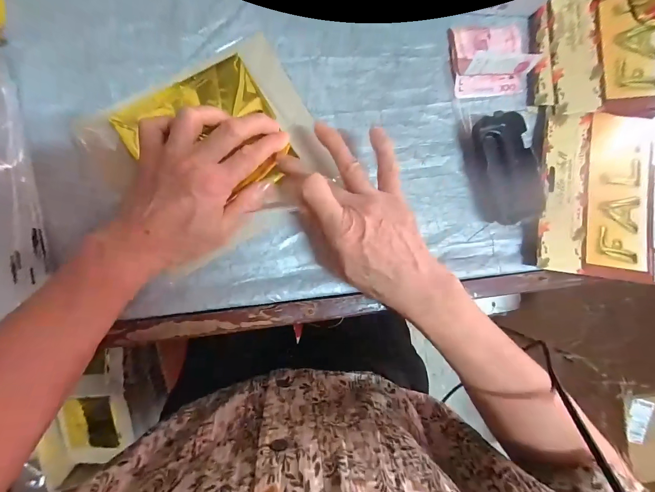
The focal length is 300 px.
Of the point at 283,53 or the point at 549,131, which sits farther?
the point at 549,131

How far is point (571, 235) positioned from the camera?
12.47 inches

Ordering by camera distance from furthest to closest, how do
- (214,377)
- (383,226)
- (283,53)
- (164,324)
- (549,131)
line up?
(214,377) → (549,131) → (283,53) → (164,324) → (383,226)

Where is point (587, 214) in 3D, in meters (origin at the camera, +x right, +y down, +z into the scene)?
(0.277, -0.034, 0.323)

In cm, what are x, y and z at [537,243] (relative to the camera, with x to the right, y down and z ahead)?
(21.9, -0.2, 31.6)

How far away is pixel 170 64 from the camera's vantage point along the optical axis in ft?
0.944

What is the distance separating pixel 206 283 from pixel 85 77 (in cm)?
21.6

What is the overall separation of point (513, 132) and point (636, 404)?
114.3cm

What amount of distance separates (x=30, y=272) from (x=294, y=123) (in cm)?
26.5

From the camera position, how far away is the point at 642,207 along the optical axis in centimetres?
32.9

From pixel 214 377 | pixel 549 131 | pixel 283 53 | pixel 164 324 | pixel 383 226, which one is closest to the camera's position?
pixel 383 226

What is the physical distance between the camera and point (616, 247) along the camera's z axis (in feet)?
1.070

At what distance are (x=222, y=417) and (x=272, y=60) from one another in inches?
13.37

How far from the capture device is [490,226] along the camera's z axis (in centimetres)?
32.8

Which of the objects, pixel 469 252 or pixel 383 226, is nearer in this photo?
pixel 383 226

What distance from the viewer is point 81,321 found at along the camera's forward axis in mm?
220

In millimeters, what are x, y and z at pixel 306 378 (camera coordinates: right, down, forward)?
(-23, 141, 324)

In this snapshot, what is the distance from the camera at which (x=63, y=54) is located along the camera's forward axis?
27.2 cm

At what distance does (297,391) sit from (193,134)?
26.2 centimetres

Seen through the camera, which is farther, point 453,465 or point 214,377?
point 214,377

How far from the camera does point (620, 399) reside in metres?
0.705

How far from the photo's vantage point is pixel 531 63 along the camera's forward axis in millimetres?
315

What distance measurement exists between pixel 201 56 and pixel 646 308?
3.071ft
